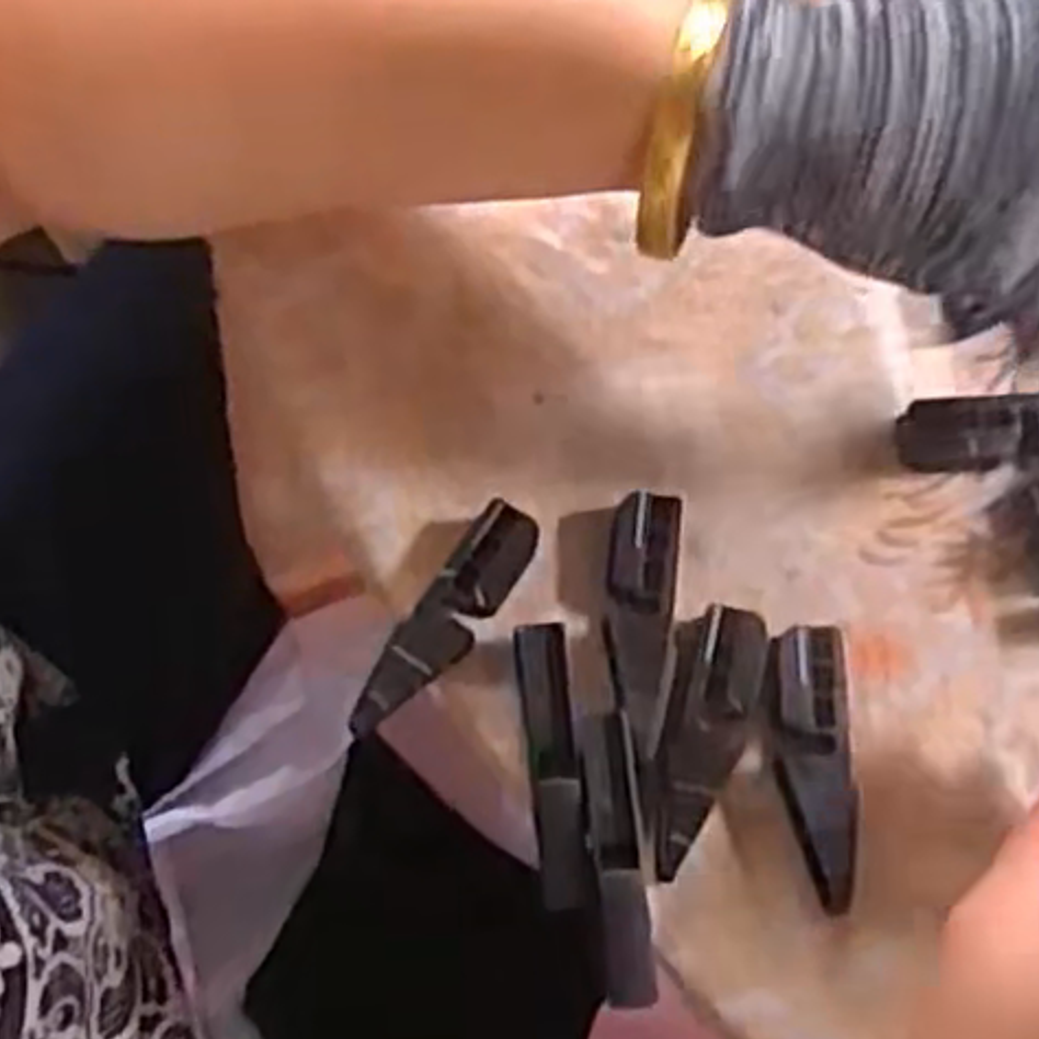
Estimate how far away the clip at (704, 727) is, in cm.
33.1
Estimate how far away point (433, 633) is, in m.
0.331
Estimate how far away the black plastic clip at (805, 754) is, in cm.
32.7
